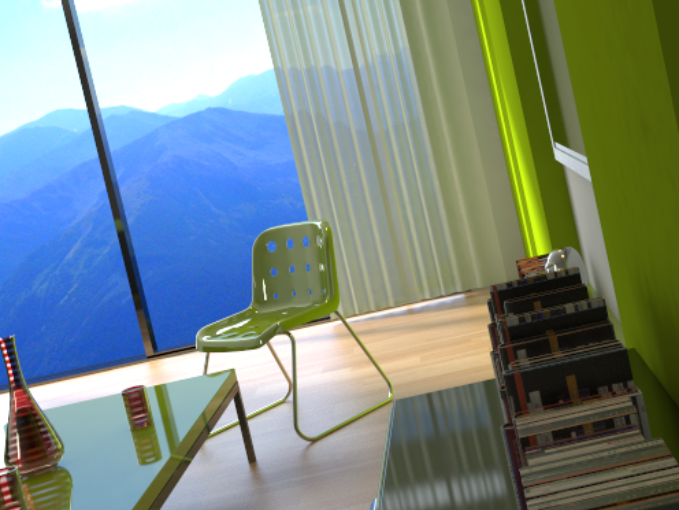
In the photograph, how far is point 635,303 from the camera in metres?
2.27

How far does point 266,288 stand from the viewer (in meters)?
5.12

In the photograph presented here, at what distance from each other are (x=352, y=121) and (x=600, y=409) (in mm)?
5376

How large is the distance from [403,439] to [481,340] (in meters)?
3.42

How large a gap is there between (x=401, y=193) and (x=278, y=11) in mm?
1215

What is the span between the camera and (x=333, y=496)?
3.88 meters

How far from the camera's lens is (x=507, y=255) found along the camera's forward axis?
6.90 m

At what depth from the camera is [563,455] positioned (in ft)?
4.40

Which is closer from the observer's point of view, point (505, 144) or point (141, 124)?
point (505, 144)

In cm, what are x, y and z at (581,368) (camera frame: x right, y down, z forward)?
(31, 14, 153)

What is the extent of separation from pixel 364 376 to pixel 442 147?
179 centimetres

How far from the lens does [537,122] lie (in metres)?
4.33

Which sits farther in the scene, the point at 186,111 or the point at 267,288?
the point at 186,111

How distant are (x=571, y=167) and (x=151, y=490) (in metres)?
1.55

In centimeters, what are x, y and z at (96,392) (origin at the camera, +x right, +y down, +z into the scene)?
(-126, 71, 657)

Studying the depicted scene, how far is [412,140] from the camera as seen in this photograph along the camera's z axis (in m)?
6.71

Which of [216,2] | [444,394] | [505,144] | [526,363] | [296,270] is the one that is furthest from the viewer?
[216,2]

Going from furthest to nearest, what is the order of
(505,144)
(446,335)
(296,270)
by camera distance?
(505,144) → (446,335) → (296,270)

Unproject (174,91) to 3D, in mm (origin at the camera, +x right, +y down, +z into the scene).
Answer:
(-1748, -1748, 13097)

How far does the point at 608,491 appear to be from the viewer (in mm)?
1158

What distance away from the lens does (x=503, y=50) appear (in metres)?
4.70

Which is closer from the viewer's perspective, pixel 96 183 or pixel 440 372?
pixel 440 372

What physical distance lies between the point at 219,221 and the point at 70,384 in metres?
6.36
